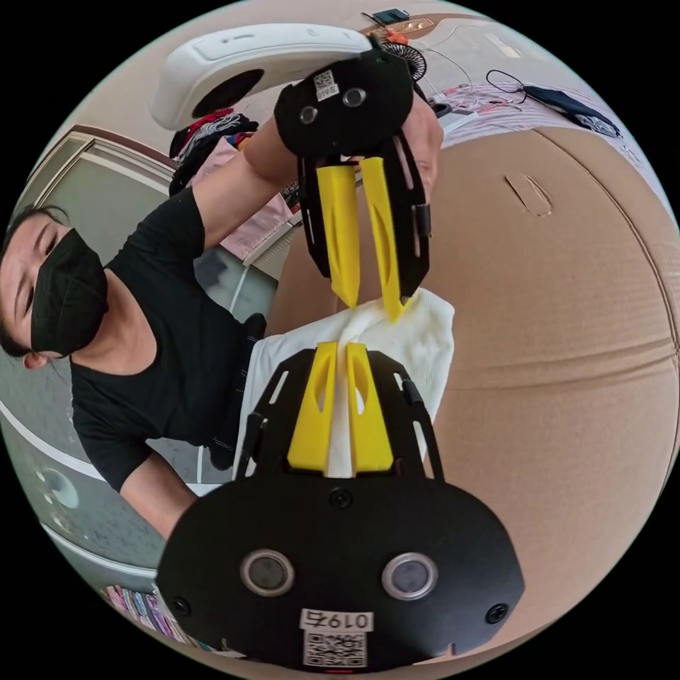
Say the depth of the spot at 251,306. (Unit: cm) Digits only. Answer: 184.4
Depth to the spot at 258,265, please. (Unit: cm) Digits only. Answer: 164.1
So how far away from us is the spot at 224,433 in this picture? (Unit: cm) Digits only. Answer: 52.5
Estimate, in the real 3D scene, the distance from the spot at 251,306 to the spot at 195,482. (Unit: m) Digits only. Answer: 1.692
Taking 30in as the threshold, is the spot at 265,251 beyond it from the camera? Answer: Yes
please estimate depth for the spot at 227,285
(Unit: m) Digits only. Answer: 1.703
